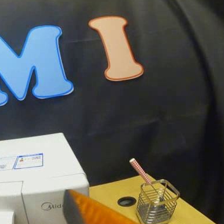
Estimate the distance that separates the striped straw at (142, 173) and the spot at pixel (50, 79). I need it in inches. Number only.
16.7
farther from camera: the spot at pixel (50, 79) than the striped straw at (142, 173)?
Yes
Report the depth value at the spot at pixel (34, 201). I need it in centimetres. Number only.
16.8
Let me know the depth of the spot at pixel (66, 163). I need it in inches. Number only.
9.4
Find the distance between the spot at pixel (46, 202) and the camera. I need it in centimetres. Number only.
17.1
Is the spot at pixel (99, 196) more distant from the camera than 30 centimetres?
Yes
